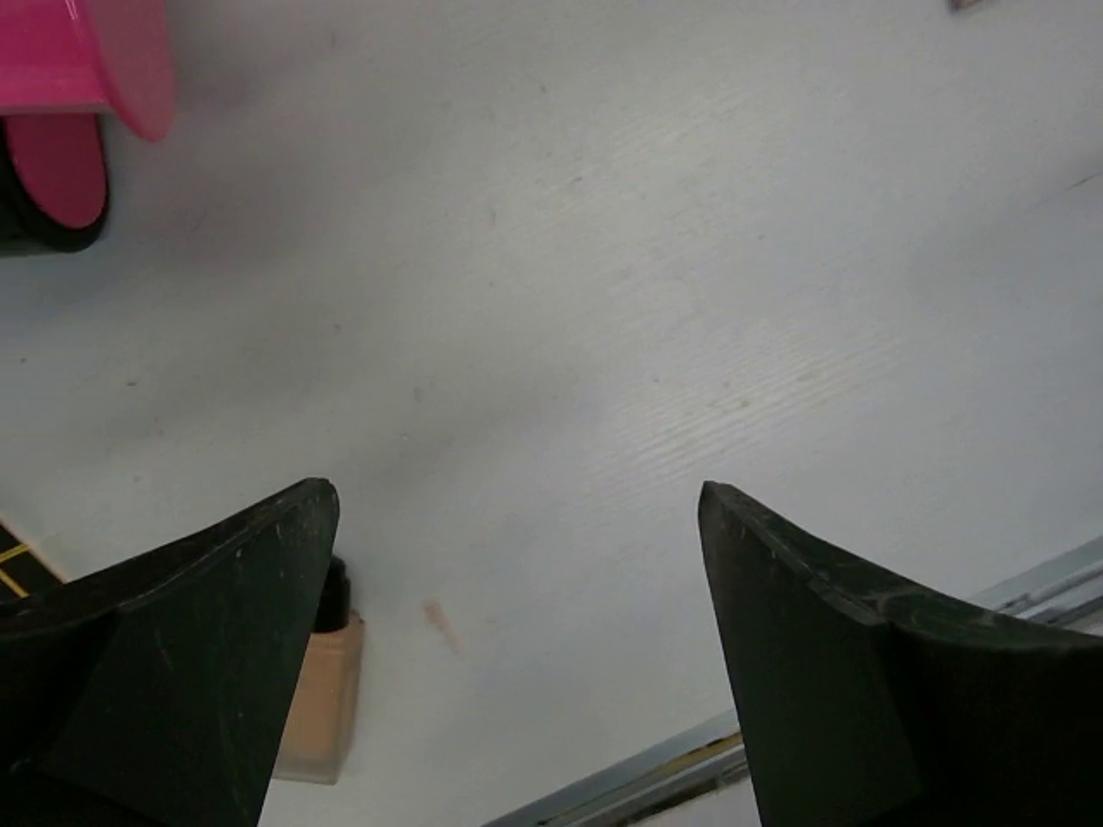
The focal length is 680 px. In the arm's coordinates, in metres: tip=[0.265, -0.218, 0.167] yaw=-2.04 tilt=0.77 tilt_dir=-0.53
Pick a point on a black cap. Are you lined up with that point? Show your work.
Black cap: at (335, 603)
Going straight down, the gripper lands at: (511, 419)
Gap right in the picture ≈ -0.078 m
Gap up in the picture ≈ -0.080 m
Picture right, in the arm's axes = (cos(yaw), sin(yaw)) = (cos(-2.04), sin(-2.04)) = (-0.452, -0.892)
Picture up, in the arm's axes = (-sin(yaw), cos(yaw)) = (0.892, -0.452)
Move = gap right × picture right + gap up × picture up = -0.078 × (-0.452, -0.892) + (-0.080) × (0.892, -0.452) = (-0.036, 0.106) m
Goal = tip + move = (0.265, -0.218) + (-0.036, 0.106) = (0.229, -0.112) m
Length of the move = √((-0.036)² + 0.106²) = 0.112 m
Lined up (within 0.02 m)? 0.112 ≥ 0.02, so no
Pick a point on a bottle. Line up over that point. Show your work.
Bottle: at (316, 741)
Going straight down, the gripper lands at: (511, 419)
Gap right in the picture ≈ -0.088 m
Gap up in the picture ≈ -0.141 m
Picture right, in the arm's axes = (cos(yaw), sin(yaw)) = (cos(-2.04), sin(-2.04)) = (-0.452, -0.892)
Picture up, in the arm's axes = (-sin(yaw), cos(yaw)) = (0.892, -0.452)
Move = gap right × picture right + gap up × picture up = -0.088 × (-0.452, -0.892) + (-0.141) × (0.892, -0.452) = (-0.086, 0.142) m
Goal = tip + move = (0.265, -0.218) + (-0.086, 0.142) = (0.179, -0.076) m
Length of the move = √((-0.086)² + 0.142²) = 0.166 m
Already lined up (within 0.02 m)? 0.166 ≥ 0.02, so no
